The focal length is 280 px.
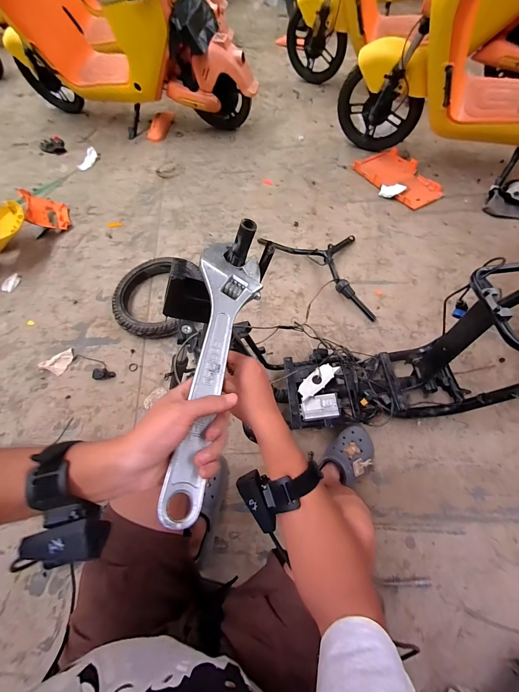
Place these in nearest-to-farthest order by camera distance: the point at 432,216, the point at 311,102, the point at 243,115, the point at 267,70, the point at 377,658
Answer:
the point at 377,658
the point at 432,216
the point at 243,115
the point at 311,102
the point at 267,70

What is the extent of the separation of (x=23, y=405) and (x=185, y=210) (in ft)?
3.46

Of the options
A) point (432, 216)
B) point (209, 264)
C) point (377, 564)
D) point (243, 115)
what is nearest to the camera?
point (209, 264)

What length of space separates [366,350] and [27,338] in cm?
124.5

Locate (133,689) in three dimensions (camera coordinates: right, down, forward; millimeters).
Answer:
(-111, 301, 250)

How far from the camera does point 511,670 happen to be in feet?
1.96

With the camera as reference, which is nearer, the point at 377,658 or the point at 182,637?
the point at 377,658

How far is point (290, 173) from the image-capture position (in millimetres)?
1460

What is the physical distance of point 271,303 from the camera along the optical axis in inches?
42.72

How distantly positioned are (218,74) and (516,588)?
7.112ft

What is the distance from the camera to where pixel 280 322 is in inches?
41.26

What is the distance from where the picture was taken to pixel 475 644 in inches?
25.00

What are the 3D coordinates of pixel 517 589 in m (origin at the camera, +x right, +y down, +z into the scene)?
(0.607, 0.572, 0.669)

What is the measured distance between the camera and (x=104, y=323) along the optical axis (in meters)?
1.11

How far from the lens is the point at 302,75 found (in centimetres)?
186.1

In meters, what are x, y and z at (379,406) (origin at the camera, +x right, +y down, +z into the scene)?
(0.350, 0.176, 0.828)

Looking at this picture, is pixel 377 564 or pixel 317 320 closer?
pixel 377 564

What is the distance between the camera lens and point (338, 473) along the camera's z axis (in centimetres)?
72.7

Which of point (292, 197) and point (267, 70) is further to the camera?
point (267, 70)

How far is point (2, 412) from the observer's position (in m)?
0.94

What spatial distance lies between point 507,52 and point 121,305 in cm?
222.4

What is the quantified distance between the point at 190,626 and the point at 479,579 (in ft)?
2.28

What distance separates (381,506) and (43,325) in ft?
4.28
